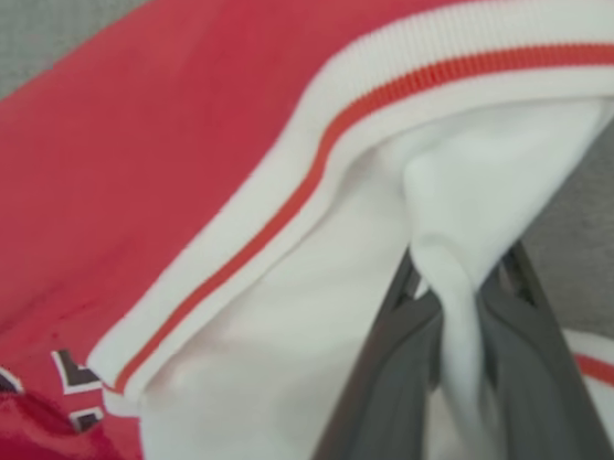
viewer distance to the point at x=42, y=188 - 17.6 cm.
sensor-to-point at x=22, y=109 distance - 17.7 cm.
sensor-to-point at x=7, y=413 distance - 20.5 cm.
